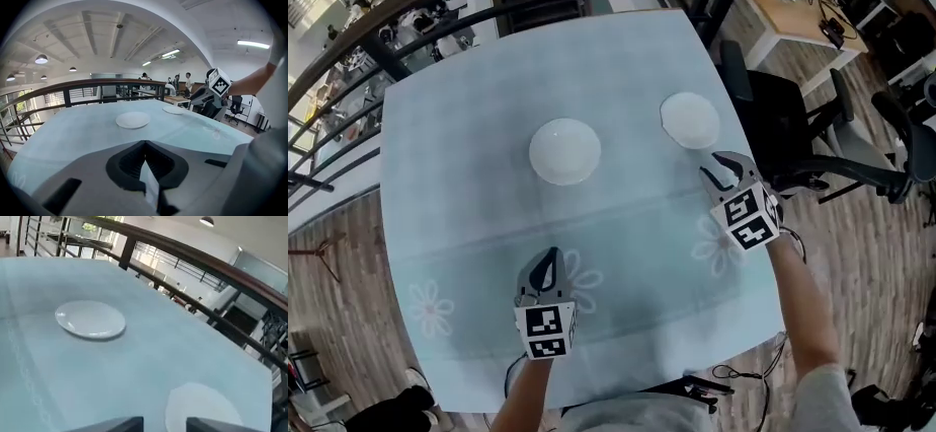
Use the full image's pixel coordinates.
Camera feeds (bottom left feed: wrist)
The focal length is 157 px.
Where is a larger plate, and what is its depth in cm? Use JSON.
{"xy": [91, 319], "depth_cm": 34.6}
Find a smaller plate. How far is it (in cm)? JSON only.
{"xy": [202, 411], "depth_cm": 26.2}
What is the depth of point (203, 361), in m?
0.397
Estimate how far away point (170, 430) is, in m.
0.216
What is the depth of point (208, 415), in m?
0.259
